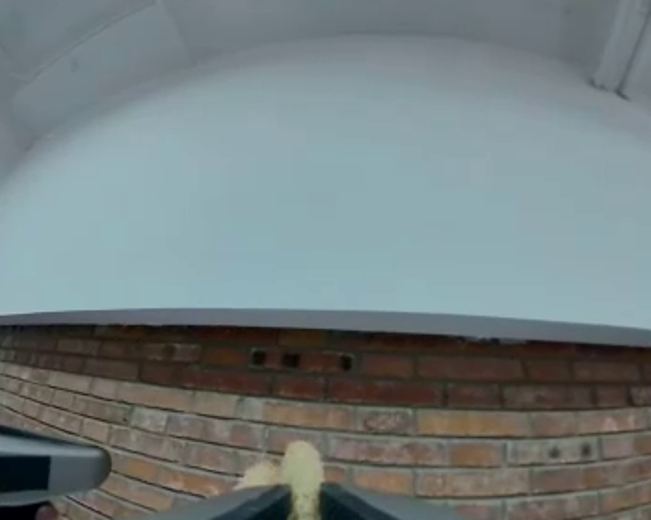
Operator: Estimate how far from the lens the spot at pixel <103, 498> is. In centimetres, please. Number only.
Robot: 38.7
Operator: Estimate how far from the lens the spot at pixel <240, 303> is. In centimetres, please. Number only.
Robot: 50.3
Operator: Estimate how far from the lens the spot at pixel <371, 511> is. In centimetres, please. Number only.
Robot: 6.3
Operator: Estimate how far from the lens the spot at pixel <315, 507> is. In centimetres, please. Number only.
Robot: 8.2
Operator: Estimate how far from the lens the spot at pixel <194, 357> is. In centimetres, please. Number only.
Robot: 59.2
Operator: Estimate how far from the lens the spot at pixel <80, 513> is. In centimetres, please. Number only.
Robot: 35.7
